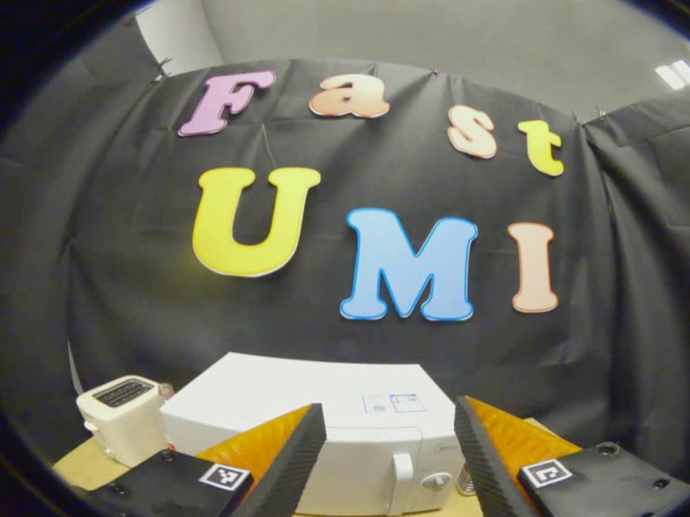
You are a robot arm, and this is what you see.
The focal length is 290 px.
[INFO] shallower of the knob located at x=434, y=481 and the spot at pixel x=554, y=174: The knob located at x=434, y=481.
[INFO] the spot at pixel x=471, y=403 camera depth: 12.2 centimeters.
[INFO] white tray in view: False.
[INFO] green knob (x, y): Green knob not visible.
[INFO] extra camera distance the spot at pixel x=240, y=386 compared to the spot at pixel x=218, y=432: 14.4 centimeters.
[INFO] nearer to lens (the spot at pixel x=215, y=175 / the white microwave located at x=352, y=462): The white microwave located at x=352, y=462.
